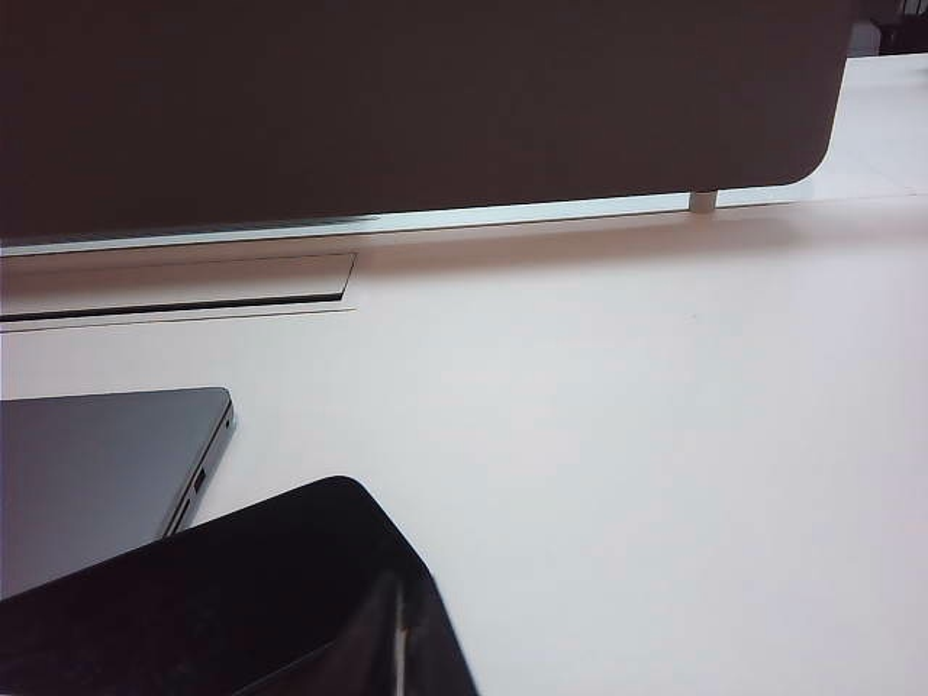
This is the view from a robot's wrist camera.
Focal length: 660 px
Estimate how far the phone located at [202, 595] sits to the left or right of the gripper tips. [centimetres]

Left by 9.5 centimetres.

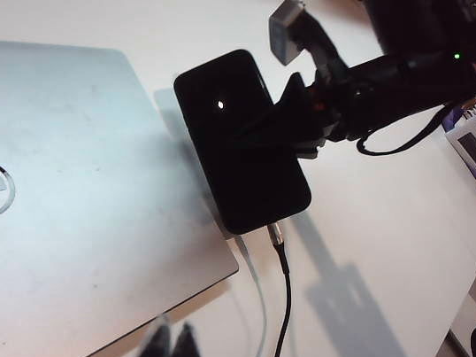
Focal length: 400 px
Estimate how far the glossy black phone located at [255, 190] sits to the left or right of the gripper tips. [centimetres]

Right by 4.4 centimetres.

